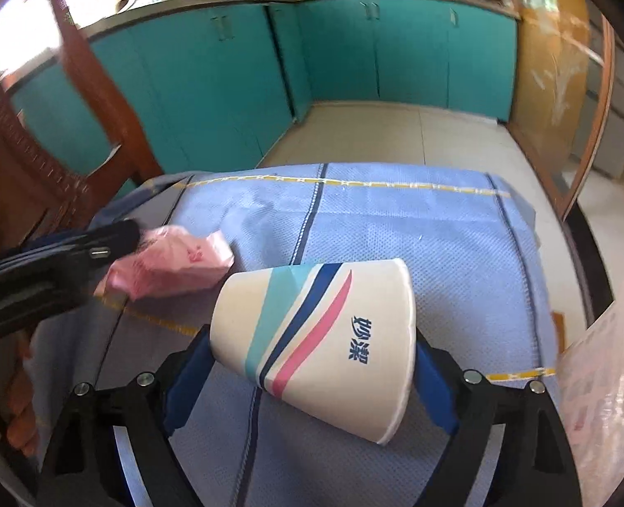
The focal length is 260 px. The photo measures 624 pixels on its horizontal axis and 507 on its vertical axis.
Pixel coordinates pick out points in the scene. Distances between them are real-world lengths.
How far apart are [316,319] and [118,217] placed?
27.2 cm

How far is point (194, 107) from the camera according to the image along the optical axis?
0.602 m

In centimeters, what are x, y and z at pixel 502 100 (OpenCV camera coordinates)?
(111.4, -90.1, 96.3)

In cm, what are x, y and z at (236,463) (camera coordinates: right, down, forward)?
(-4.0, 11.3, 9.8)

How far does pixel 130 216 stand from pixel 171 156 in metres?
0.447

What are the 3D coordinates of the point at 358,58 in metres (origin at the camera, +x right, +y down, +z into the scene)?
(0.266, -1.100, 1.111)

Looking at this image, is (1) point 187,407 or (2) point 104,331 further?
(2) point 104,331

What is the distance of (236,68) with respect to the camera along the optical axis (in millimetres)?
714

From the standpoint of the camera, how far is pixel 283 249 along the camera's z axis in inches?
7.29

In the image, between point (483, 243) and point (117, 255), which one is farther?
point (483, 243)

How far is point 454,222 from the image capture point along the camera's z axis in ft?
0.547

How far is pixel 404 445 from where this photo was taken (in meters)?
0.091

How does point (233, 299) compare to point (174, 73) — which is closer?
point (233, 299)

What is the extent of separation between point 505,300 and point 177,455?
0.733ft

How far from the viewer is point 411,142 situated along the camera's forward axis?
3.400 ft

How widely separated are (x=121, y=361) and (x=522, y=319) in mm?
286

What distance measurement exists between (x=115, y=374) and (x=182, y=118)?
675 millimetres

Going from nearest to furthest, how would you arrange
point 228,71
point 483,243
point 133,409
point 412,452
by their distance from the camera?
point 133,409 → point 412,452 → point 483,243 → point 228,71

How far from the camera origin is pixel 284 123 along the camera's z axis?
1140 mm

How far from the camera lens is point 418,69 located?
104.9 cm

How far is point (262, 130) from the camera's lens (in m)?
0.973

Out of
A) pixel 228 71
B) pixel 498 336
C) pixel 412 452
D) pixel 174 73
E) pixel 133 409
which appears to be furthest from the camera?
pixel 228 71

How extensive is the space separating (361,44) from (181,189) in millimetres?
1396
